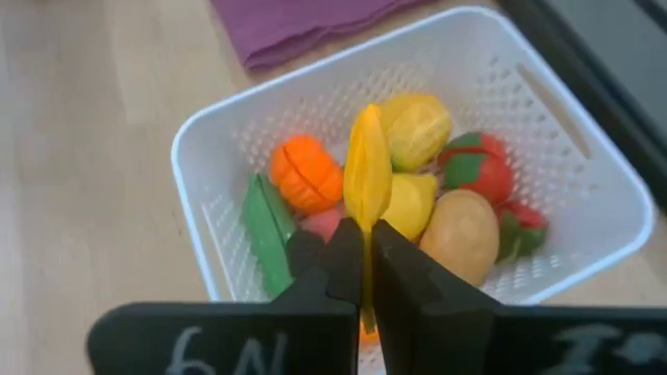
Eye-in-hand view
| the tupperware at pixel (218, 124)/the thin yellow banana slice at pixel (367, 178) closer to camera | The thin yellow banana slice. |
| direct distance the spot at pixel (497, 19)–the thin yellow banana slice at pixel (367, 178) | 0.141 metres. |
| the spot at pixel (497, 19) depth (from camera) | 0.185 metres. |
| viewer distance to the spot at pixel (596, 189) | 0.174 metres. |
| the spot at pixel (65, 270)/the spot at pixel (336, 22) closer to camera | The spot at pixel (65, 270). |
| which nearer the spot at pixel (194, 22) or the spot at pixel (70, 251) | The spot at pixel (70, 251). |
